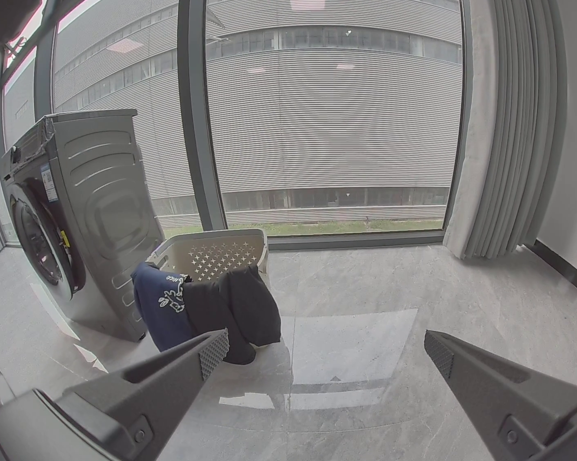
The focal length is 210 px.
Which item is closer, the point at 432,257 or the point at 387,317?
the point at 387,317

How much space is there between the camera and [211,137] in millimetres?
1098

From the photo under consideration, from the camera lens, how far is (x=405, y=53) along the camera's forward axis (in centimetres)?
78.4

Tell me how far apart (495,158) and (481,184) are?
0.15 metres

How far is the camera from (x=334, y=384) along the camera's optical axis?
1.781 feet

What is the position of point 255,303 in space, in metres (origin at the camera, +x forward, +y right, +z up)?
(0.537, -0.088, -0.188)

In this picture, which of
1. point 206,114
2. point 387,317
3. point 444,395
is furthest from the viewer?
point 206,114

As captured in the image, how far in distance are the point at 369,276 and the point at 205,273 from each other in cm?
73.7

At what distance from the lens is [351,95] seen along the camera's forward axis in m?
0.93

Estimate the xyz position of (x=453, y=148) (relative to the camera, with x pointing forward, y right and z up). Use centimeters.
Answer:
(97.0, 95.5, 48.7)

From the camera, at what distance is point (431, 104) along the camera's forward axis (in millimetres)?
884

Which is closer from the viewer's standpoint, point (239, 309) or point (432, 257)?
point (239, 309)

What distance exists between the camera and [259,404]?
1.679ft

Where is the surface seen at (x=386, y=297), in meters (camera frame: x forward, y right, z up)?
(0.830, 0.413, -0.295)

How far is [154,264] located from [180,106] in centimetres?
76.0

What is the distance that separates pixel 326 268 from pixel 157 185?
113.2cm

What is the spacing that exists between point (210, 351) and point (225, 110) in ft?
3.94

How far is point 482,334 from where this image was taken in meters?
0.55

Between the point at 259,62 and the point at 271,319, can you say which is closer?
the point at 271,319

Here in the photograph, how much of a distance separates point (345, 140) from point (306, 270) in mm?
712

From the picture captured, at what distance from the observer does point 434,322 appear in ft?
2.17

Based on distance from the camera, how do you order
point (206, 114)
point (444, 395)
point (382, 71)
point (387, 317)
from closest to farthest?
point (444, 395), point (387, 317), point (382, 71), point (206, 114)

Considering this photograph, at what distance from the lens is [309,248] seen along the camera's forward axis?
4.107ft
